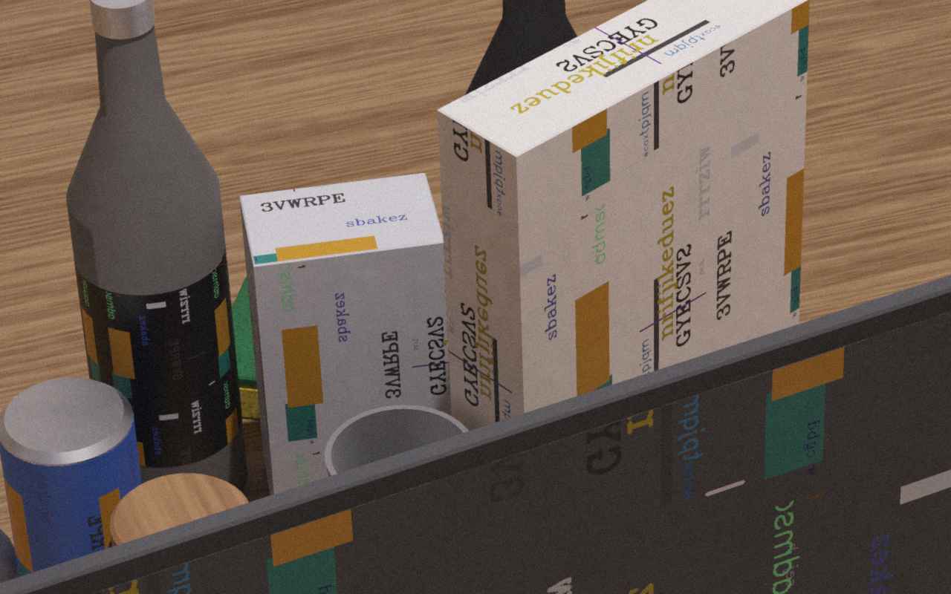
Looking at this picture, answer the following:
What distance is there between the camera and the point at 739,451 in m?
1.083

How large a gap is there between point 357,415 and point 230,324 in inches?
4.15

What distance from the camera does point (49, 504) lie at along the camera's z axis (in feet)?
5.178

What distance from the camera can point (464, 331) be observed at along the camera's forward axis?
156.8 cm

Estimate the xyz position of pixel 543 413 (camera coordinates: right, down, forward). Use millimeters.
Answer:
(22, 37, 1040)

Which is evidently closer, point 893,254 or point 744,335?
point 744,335

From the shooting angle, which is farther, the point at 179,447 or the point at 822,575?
the point at 179,447

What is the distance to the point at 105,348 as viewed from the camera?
1645 millimetres

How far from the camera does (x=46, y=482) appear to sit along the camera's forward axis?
61.80 inches

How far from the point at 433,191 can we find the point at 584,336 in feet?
1.284

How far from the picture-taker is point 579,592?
108.6cm

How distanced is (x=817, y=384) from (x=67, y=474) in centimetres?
57.6

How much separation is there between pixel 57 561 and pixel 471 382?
0.724 feet

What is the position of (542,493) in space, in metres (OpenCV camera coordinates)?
(0.022, 0.063, 1.053)

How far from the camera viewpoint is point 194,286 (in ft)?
5.323

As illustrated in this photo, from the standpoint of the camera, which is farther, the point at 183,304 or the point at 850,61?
the point at 850,61

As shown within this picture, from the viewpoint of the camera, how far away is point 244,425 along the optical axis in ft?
5.805

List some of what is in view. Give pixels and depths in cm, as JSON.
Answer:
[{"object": "bottle", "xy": [154, 262], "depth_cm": 160.4}]
